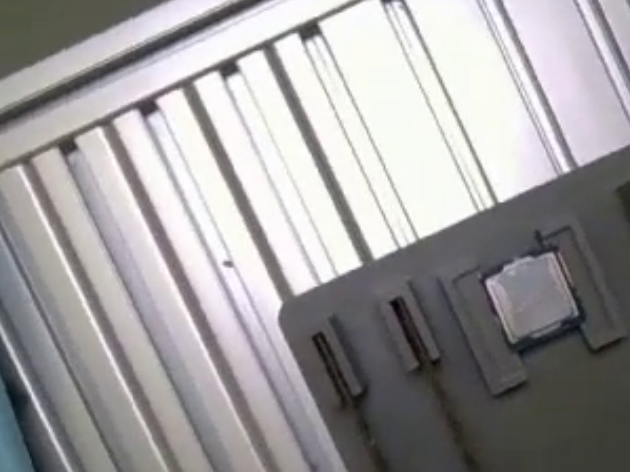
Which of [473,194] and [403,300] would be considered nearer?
[403,300]

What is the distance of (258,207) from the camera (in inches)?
15.01

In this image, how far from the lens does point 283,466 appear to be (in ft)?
1.214

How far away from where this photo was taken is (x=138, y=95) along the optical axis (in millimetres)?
391

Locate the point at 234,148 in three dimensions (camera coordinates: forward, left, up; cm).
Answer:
(38.5, 3.4, 3.8)

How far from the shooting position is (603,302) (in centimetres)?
34.3

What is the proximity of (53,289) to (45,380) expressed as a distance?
40 millimetres

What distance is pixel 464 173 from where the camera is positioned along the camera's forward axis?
1.221 ft

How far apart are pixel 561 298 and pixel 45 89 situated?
24.2cm

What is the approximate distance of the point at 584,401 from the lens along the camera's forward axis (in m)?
0.348

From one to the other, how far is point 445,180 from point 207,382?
0.456 ft

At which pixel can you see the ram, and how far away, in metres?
[386,470], 0.354 metres

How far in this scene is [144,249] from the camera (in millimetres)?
385

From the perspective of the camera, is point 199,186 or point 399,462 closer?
point 399,462

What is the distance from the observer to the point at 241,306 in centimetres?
37.9

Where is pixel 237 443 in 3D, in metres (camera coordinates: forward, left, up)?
(0.373, 0.035, -0.093)

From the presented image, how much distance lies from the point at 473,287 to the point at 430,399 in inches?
2.04
